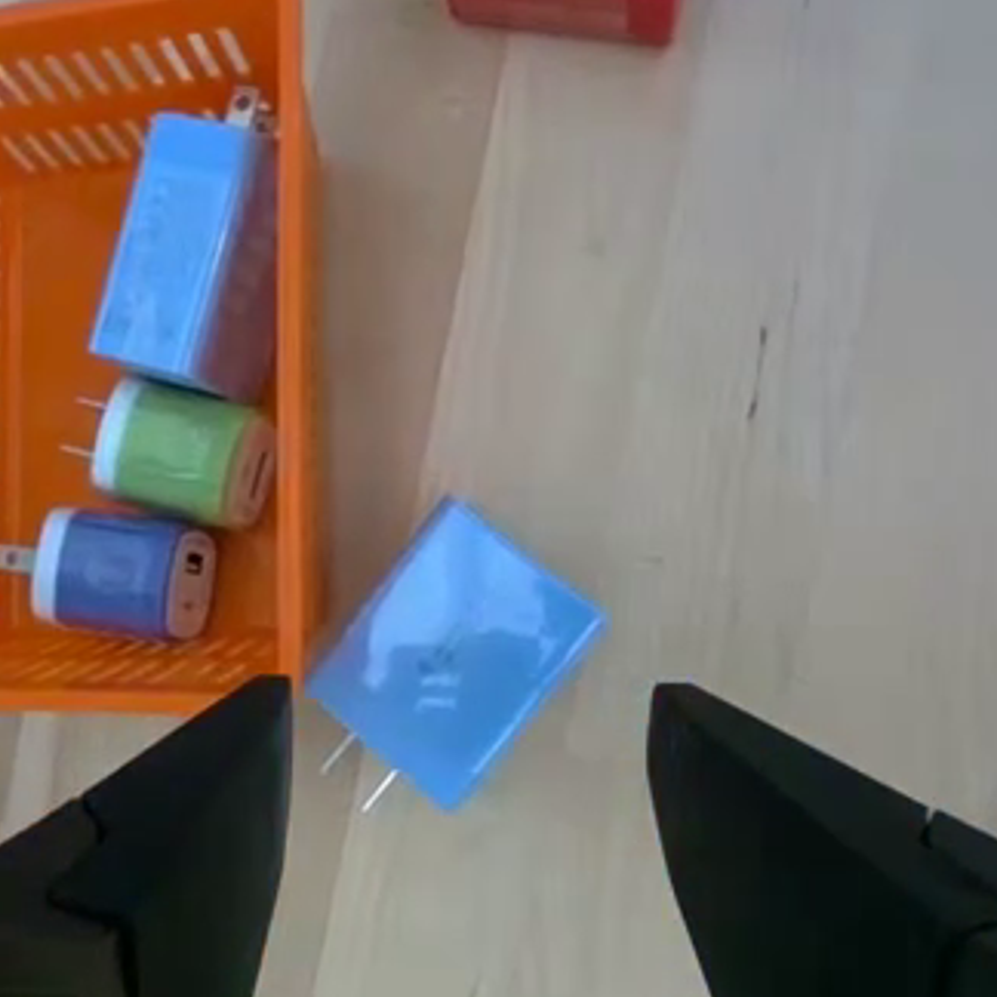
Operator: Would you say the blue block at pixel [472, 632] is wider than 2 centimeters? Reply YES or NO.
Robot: YES.
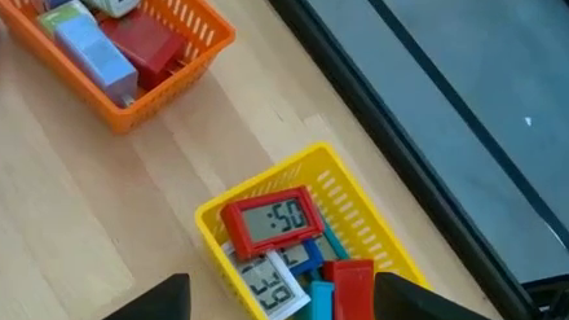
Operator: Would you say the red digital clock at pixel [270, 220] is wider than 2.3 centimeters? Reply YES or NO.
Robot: YES.
